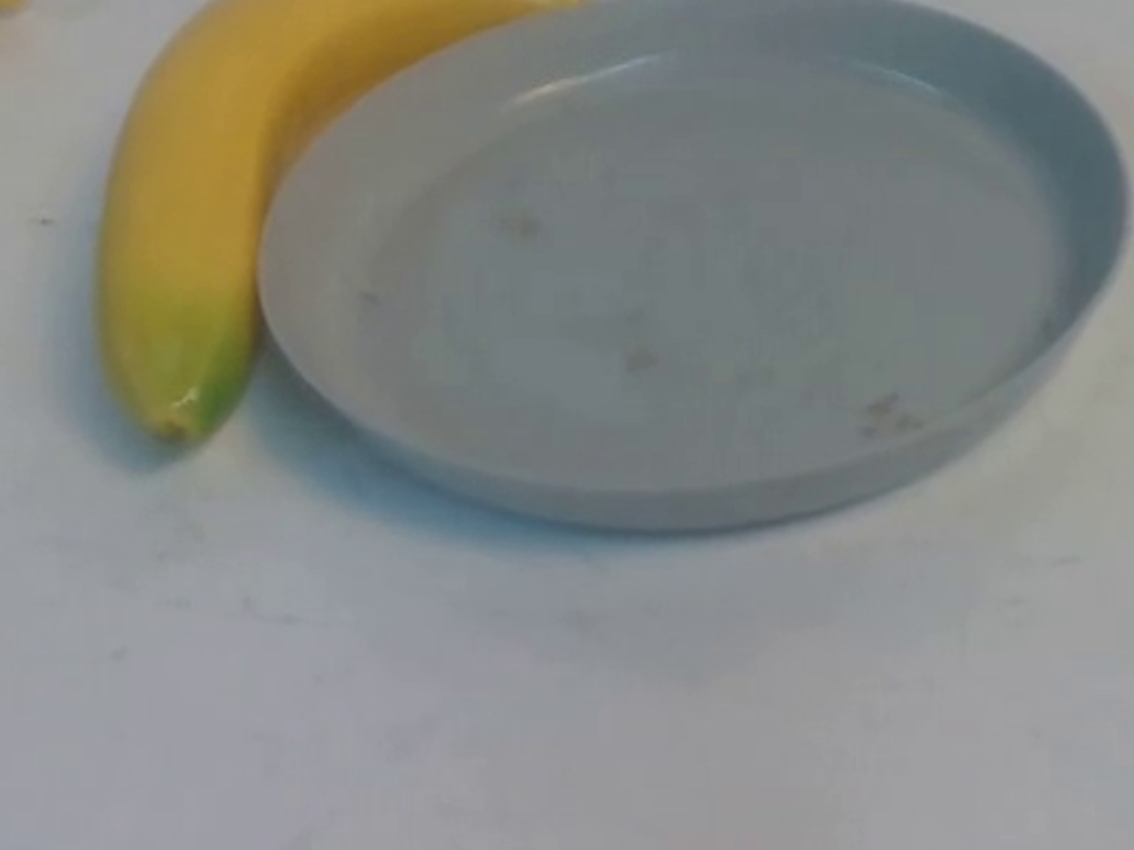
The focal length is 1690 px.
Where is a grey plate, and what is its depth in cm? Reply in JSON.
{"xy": [702, 251], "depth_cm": 37.3}
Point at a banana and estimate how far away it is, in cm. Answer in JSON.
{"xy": [220, 144], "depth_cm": 36.9}
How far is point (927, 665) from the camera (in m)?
0.28
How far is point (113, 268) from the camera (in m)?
0.34
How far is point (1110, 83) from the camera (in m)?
0.42
